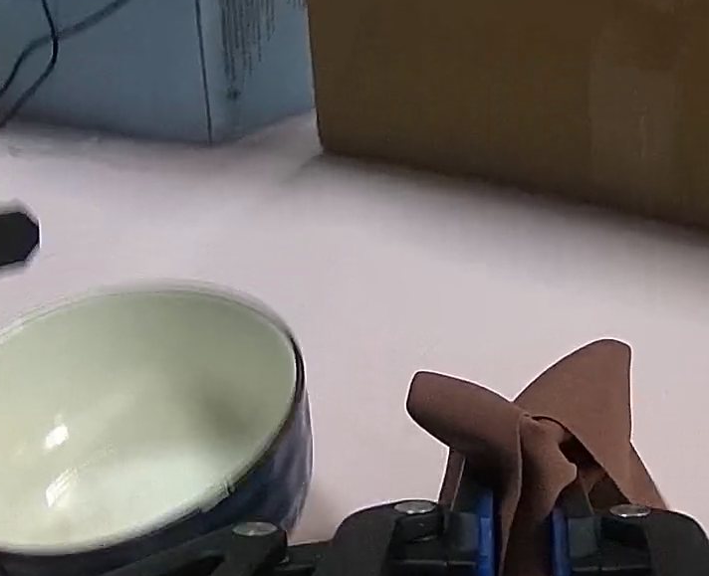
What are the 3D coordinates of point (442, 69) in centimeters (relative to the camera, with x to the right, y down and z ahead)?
(4.7, -12.4, 40.8)

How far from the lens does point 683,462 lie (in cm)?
21.6

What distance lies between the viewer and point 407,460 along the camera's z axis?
0.765ft

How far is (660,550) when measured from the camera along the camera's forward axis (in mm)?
81

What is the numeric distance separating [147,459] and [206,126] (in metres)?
0.332

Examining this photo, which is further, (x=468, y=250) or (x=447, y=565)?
(x=468, y=250)

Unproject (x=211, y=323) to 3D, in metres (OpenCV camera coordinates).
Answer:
(-0.045, 0.011, 0.232)

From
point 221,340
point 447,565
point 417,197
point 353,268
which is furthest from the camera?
point 417,197

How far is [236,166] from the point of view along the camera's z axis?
485 millimetres

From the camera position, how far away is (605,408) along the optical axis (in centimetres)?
13.1

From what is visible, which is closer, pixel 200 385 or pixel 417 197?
pixel 200 385

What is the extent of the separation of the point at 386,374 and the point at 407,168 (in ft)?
0.692

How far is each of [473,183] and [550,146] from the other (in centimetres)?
5.4

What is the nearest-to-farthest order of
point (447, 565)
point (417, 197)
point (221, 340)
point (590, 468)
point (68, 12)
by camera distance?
point (447, 565) < point (590, 468) < point (221, 340) < point (417, 197) < point (68, 12)

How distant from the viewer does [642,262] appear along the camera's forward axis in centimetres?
32.9

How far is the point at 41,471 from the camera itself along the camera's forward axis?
224 mm

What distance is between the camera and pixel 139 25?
0.513 metres

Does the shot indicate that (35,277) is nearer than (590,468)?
No

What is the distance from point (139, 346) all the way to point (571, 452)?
0.166m

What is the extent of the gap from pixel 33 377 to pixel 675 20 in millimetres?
309

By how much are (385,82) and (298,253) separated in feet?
0.440

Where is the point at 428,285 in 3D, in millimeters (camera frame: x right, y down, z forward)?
(33, -1, 329)

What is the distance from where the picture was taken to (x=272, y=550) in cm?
8.8
